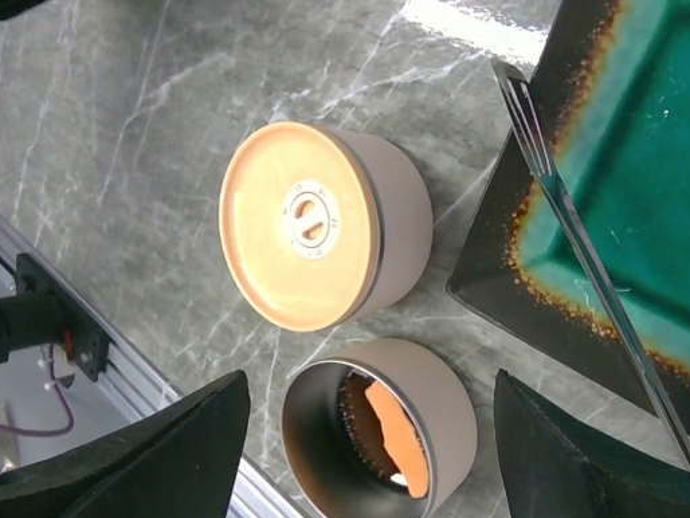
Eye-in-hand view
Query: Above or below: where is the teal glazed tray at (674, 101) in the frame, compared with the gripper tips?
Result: In the frame, the teal glazed tray at (674, 101) is above the gripper tips.
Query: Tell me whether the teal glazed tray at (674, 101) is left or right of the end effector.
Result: Going by the photo, right.
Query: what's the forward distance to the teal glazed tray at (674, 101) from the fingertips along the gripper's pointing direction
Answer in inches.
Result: Still 5.5 in.
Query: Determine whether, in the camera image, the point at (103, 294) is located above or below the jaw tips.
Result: In the camera image, the point at (103, 294) is above the jaw tips.
